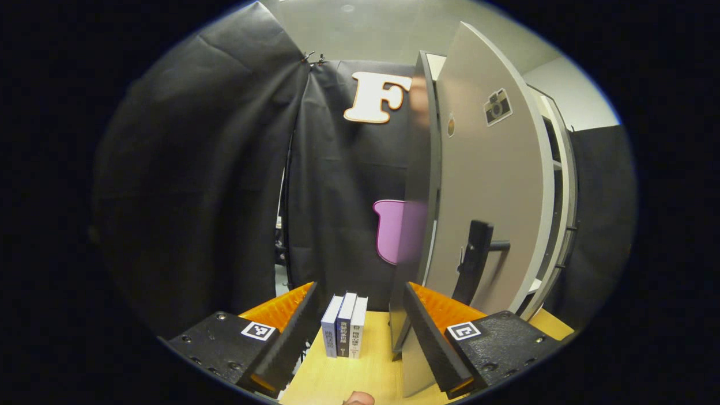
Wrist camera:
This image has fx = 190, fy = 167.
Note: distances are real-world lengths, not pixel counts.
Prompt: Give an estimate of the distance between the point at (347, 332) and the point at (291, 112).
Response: approx. 33.5 inches

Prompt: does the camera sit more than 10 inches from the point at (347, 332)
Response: yes

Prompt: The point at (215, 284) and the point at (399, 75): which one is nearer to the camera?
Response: the point at (215, 284)

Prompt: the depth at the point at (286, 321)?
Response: approx. 3.1 inches

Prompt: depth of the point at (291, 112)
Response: approx. 23.0 inches

